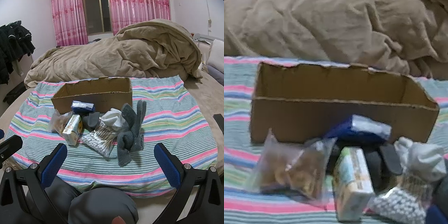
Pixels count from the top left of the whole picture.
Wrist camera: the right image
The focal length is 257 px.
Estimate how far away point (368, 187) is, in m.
0.23
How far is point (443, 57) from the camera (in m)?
0.59
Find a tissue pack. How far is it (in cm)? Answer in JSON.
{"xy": [352, 187], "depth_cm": 22.7}
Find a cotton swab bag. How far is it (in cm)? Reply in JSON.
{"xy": [398, 204], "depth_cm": 25.4}
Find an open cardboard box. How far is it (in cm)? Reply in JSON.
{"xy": [344, 103], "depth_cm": 30.7}
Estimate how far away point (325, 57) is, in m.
0.55
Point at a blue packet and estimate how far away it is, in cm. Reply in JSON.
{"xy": [361, 127], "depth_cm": 26.3}
